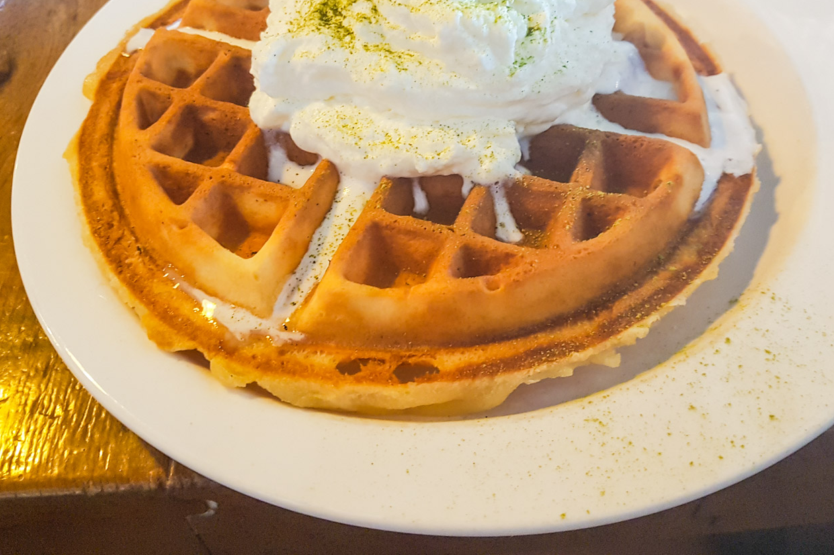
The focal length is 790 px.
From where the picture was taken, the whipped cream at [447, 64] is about 0.207 m away.
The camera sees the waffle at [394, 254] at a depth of 0.208 m.
